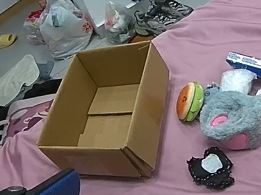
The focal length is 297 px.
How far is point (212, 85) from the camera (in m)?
0.466
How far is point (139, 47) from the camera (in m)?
0.471
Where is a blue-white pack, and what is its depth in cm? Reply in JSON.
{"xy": [251, 64], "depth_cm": 43.8}
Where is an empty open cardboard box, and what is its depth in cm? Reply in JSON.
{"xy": [106, 117], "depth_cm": 50.9}
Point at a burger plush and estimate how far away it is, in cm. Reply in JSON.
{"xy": [190, 103], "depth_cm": 43.0}
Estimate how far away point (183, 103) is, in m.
0.434
